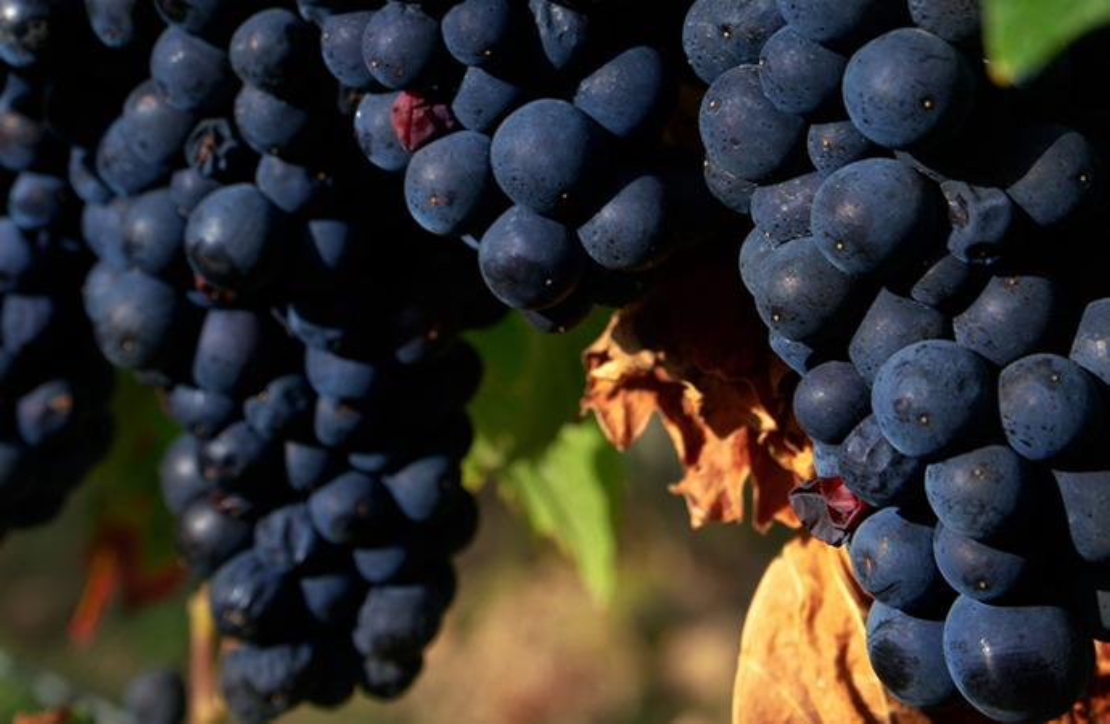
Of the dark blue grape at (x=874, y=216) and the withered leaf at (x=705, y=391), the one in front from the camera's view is the dark blue grape.
